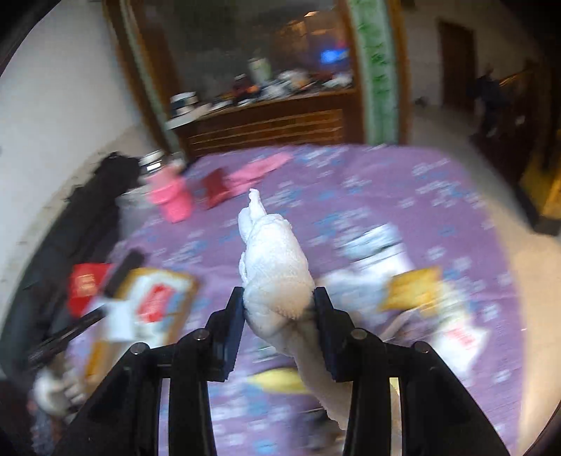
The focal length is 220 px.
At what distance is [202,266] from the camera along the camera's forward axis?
38.9 cm

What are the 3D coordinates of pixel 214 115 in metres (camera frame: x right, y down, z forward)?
(-0.396, -0.736, 1.117)

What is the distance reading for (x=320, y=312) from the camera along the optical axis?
0.09m

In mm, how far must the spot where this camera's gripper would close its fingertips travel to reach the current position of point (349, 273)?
186

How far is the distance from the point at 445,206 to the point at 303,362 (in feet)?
1.46

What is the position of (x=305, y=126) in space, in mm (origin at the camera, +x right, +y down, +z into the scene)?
(137, -595, 1049)

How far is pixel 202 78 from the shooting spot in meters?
1.11

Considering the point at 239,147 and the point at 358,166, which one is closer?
the point at 358,166

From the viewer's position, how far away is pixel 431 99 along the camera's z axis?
279.4cm

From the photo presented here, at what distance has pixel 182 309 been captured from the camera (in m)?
0.29

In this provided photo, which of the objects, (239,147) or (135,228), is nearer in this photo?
(135,228)

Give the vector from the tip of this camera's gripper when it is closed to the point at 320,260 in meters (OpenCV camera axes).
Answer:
(0.065, 0.002, 0.216)

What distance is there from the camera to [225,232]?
44.5 centimetres

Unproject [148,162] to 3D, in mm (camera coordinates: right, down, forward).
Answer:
(-300, -169, 405)

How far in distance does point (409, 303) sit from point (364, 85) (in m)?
1.10

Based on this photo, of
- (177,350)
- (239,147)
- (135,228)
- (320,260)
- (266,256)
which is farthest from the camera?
(239,147)

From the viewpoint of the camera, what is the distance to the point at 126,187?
1.15 metres

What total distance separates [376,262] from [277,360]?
20.5cm

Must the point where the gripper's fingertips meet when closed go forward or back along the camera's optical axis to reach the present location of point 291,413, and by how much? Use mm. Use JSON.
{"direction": "forward", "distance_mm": 67}

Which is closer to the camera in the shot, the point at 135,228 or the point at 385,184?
the point at 385,184

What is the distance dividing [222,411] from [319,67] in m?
1.40

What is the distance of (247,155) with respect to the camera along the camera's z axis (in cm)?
64.8

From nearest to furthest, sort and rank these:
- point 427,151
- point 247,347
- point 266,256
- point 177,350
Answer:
point 177,350, point 266,256, point 247,347, point 427,151

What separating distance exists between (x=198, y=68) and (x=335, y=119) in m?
0.99

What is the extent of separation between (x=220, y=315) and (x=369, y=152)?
58.3cm

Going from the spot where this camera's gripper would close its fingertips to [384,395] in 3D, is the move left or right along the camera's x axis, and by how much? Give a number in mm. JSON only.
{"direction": "right", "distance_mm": 28}

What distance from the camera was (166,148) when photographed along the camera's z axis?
4.886 feet
